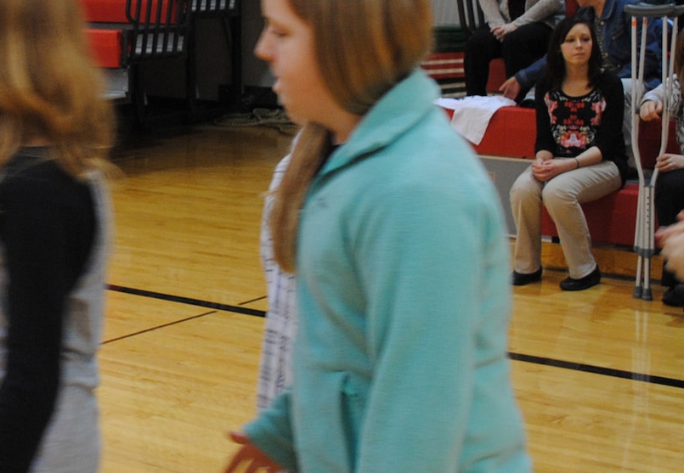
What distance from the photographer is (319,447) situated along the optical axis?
1.46 metres

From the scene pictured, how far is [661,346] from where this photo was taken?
5056 millimetres

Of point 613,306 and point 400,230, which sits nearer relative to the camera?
point 400,230

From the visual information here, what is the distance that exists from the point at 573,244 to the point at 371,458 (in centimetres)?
462

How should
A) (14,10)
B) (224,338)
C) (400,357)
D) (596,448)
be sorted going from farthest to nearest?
1. (224,338)
2. (596,448)
3. (14,10)
4. (400,357)

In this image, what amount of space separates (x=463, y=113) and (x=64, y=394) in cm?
529

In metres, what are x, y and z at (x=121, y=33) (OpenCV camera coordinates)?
(-1.36, -1.26, 8.55)

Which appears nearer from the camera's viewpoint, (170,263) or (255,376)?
(255,376)

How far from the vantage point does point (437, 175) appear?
1352 millimetres

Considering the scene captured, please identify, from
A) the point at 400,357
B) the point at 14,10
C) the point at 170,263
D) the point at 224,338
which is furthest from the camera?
the point at 170,263

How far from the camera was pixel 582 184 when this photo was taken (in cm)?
605

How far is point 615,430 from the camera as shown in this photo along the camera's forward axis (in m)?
4.15

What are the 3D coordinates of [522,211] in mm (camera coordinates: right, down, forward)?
(755, -108, 6040)

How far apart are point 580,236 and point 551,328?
727mm

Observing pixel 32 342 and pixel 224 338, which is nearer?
pixel 32 342

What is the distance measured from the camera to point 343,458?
1444 mm

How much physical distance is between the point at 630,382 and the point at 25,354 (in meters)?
3.38

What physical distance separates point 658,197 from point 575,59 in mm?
691

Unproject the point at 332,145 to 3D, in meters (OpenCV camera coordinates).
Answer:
(-0.01, -0.11, 1.64)

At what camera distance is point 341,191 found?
1.39 m

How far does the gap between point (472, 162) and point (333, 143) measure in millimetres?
283

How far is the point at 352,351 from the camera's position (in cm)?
142

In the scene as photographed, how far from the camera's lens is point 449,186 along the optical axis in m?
1.35
